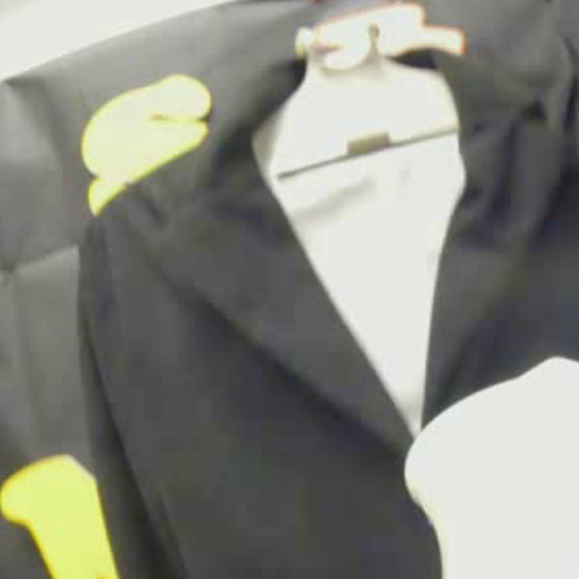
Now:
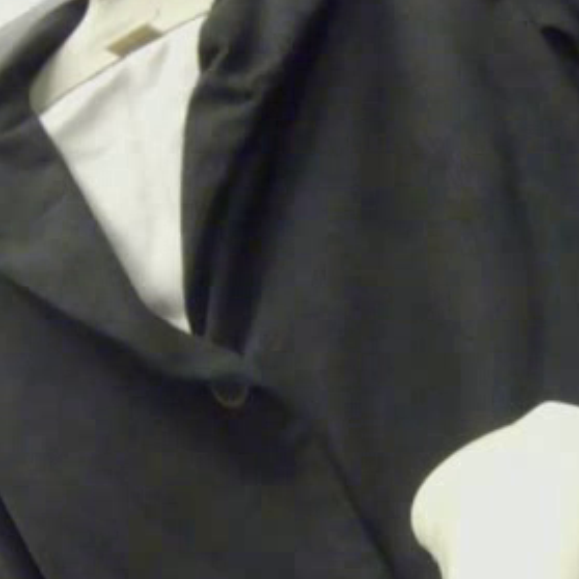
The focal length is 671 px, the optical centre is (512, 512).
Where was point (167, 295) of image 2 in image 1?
[408, 398]
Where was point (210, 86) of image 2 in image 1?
[471, 227]
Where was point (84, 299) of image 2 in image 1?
[338, 387]
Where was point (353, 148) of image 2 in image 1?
[576, 316]
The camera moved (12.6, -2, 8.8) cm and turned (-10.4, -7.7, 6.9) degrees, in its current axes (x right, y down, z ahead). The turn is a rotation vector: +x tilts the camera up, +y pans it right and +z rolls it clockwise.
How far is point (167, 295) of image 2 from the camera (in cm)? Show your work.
Same point in image 1: (408, 398)
Lens distortion: too large to triangulate
Depth ≈ 24.7 cm
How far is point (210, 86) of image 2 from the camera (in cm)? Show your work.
Same point in image 1: (471, 227)
Lens distortion: too large to triangulate
Depth ≈ 20.6 cm
